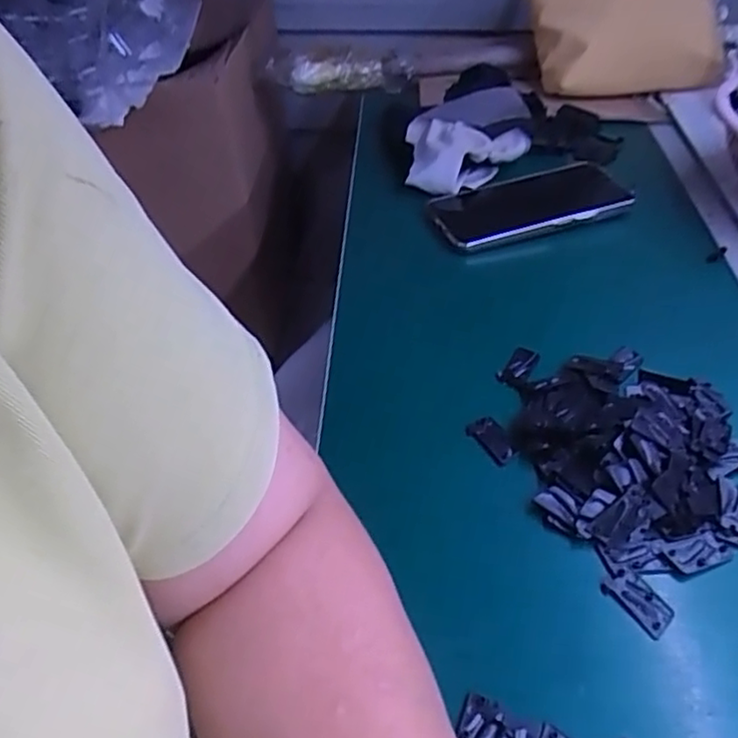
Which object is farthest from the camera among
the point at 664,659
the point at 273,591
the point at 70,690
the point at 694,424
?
the point at 694,424

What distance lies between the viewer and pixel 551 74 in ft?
2.352

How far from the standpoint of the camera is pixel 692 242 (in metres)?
0.536

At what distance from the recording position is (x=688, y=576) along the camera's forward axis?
1.122ft

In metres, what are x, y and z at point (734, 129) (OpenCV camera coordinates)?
(0.276, -0.181, 0.523)

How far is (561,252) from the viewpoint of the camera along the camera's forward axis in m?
0.551

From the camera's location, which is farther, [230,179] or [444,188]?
[230,179]

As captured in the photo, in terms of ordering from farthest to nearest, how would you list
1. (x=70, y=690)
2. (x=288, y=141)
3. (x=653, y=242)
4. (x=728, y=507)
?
(x=288, y=141)
(x=653, y=242)
(x=728, y=507)
(x=70, y=690)

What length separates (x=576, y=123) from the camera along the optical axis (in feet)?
2.190

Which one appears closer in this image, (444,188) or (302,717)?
(302,717)

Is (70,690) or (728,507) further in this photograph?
(728,507)

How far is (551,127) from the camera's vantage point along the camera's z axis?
644 millimetres

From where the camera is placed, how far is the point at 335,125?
926 millimetres

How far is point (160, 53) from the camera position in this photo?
30.19 inches

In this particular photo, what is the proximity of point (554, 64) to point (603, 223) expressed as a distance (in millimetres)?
239

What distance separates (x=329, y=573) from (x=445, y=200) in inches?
16.33

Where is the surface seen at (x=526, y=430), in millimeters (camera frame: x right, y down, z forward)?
(91, 36, 401)

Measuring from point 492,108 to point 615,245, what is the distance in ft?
0.556

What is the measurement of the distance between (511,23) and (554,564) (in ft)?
2.633

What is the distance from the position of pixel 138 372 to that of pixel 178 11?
2.431ft

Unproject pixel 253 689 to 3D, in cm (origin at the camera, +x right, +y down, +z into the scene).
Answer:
(-3.9, 10.9, 23.5)

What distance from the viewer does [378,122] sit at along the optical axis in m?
0.693

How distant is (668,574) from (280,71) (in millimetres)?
678
